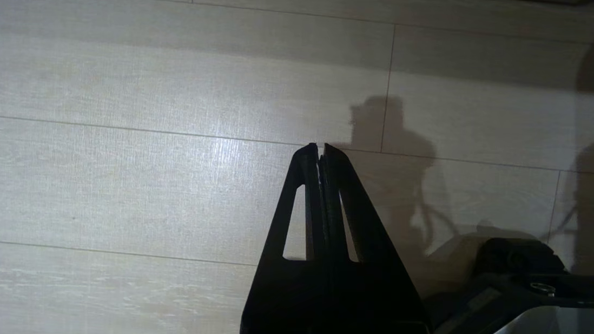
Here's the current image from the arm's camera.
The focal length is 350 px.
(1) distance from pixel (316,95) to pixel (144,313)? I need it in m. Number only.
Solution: 0.445
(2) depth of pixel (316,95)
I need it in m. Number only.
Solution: 0.539
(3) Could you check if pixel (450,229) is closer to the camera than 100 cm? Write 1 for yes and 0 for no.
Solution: 1
